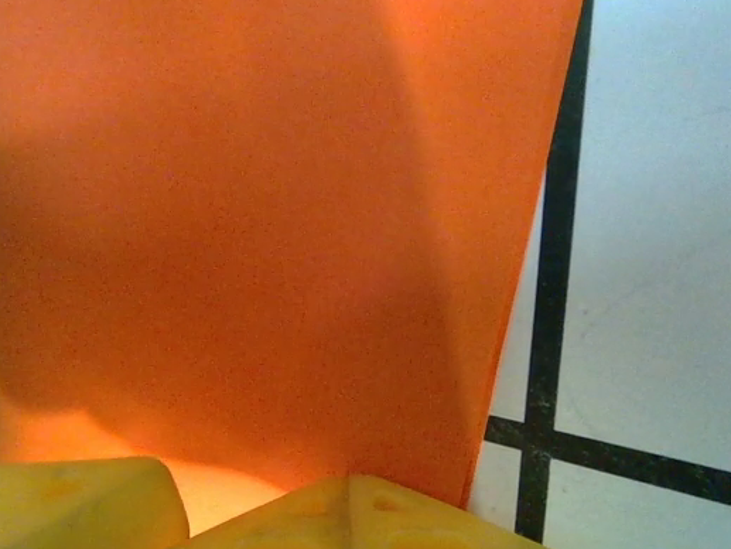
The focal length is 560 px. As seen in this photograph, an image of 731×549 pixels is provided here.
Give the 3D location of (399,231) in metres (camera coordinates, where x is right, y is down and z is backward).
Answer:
(0.005, -0.006, -0.083)

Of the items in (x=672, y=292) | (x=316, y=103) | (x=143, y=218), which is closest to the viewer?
(x=672, y=292)

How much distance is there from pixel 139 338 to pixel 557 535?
8.6 cm

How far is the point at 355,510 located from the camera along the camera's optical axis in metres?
0.076

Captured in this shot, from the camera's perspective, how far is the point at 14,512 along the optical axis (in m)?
0.056

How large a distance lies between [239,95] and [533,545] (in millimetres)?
82

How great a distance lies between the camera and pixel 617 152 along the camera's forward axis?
0.224ft

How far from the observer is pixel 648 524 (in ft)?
0.226

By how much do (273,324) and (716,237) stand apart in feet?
0.214

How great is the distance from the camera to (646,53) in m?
0.066

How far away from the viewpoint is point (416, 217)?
0.268ft

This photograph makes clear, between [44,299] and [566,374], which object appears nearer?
[566,374]

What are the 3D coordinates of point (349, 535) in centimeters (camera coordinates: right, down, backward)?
(-0.2, 3.3, -6.9)

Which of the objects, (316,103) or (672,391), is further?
(316,103)

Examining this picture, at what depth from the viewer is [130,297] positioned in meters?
0.114

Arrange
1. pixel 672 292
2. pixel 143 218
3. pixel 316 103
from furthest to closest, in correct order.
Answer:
1. pixel 143 218
2. pixel 316 103
3. pixel 672 292

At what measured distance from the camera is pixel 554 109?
0.072 metres

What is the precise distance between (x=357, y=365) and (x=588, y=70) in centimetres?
5.2

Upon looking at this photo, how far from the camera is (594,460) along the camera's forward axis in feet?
0.236

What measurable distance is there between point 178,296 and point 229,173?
2.7 centimetres

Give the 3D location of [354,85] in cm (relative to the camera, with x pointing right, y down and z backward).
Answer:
(-0.2, -2.8, -8.4)

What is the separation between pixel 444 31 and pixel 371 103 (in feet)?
0.046
